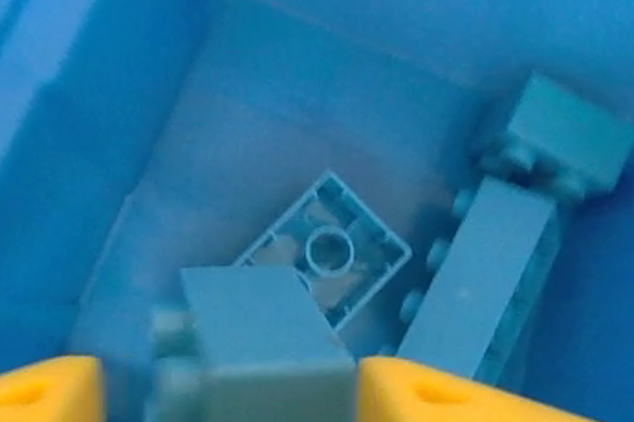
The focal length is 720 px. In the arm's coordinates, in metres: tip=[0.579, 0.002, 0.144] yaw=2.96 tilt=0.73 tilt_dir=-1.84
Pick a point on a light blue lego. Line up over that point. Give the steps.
Light blue lego: at (264, 400)
Going straight down, the gripper lands at: (227, 391)
Error right in the image ≈ 0.004 m
Error up in the image ≈ -0.001 m
Image right, in the arm's axes = (cos(yaw), sin(yaw)) = (cos(2.96), sin(2.96)) = (-0.984, 0.181)
Image up, in the arm's axes = (-sin(yaw), cos(yaw)) = (-0.181, -0.984)
Move = error right × image right + error up × image up = 0.004 × (-0.984, 0.181) + (-0.001) × (-0.181, -0.984) = (-0.004, 0.002) m
New position = tip + move = (0.579, 0.002) + (-0.004, 0.002) = (0.575, 0.004) m
Distance to move = √((-0.004)² + 0.002²) = 0.004 m
Lined up before the move (within 0.02 m)? 0.004 < 0.02, so yes
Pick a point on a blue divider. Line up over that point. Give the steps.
Blue divider: at (10, 105)
Going straight down, the gripper lands at: (227, 391)
Error right in the image ≈ -0.034 m
Error up in the image ≈ 0.042 m
Image right, in the arm's axes = (cos(yaw), sin(yaw)) = (cos(2.96), sin(2.96)) = (-0.984, 0.181)
Image up, in the arm's axes = (-sin(yaw), cos(yaw)) = (-0.181, -0.984)
Move = error right × image right + error up × image up = -0.034 × (-0.984, 0.181) + 0.042 × (-0.181, -0.984) = (0.026, -0.047) m
New position = tip + move = (0.579, 0.002) + (0.026, -0.047) = (0.605, -0.045) m
Distance to move = √(0.026² + (-0.047)²) = 0.054 m
Lined up before the move (within 0.02 m)? 0.054 ≥ 0.02, so no
